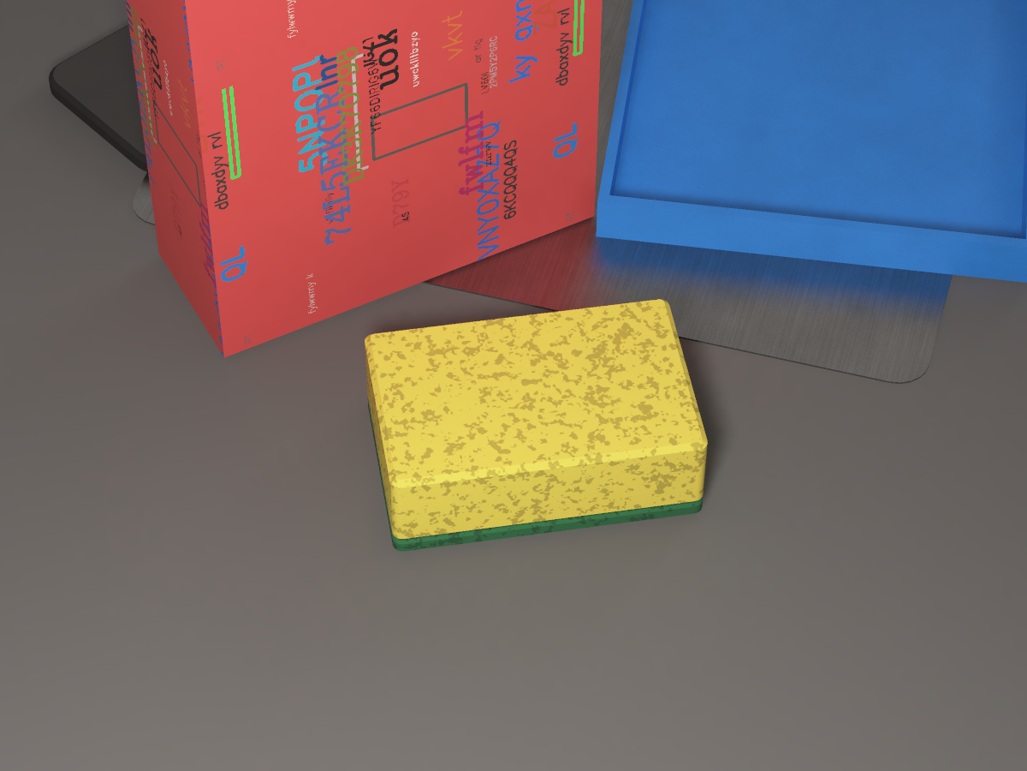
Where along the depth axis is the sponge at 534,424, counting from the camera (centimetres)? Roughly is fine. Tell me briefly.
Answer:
About 97 cm from the camera.
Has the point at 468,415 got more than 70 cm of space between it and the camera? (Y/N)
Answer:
Y
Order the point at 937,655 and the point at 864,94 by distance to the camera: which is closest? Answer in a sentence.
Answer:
The point at 937,655 is the nearer one.
